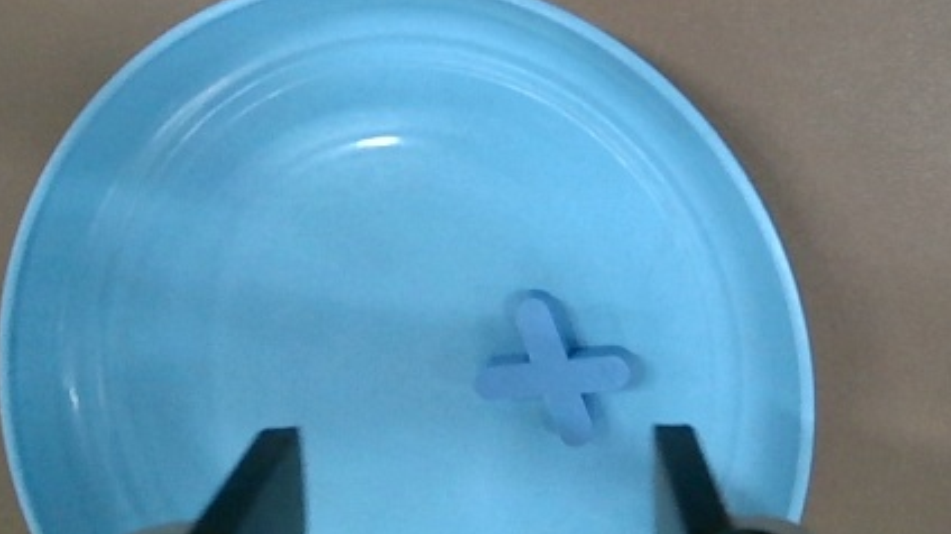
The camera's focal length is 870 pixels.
(1) Camera view: the blue plate near (366,200) left or right of the gripper?
Solution: Left.
(2) Report the distance the blue plate near (366,200) lies ahead of the fingertips along the gripper's heading. No need to be exact.
Solution: 3 inches.
(3) in the cam frame, jaws up or down toward the blue plate near (366,200)
Solution: Up.
